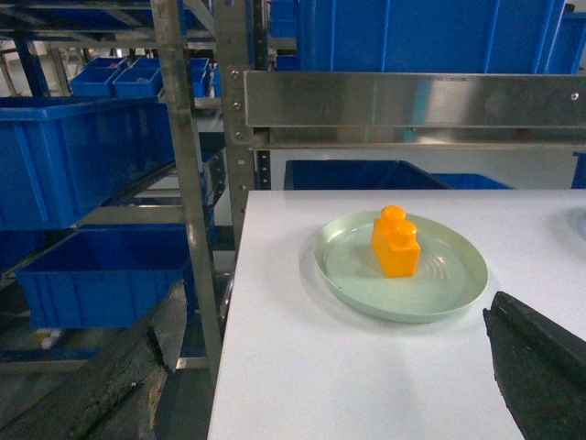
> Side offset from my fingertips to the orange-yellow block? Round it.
Right 8 cm
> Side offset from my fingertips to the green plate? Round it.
Right 15 cm
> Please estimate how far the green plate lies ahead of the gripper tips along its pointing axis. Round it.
~23 cm
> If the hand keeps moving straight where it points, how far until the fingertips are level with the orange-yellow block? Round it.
~24 cm
